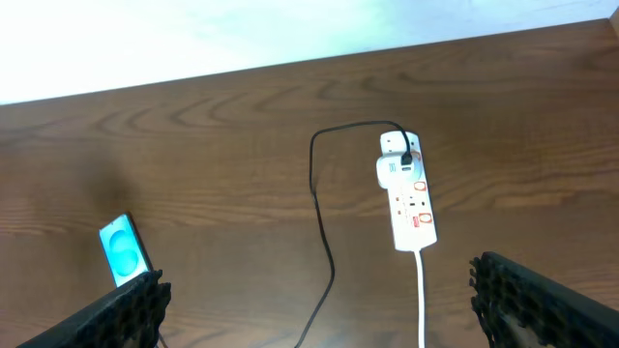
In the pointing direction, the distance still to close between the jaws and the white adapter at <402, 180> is 380 millimetres.
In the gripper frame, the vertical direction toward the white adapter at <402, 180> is down.
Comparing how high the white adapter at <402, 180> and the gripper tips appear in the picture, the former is higher.
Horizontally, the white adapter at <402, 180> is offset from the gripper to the right.
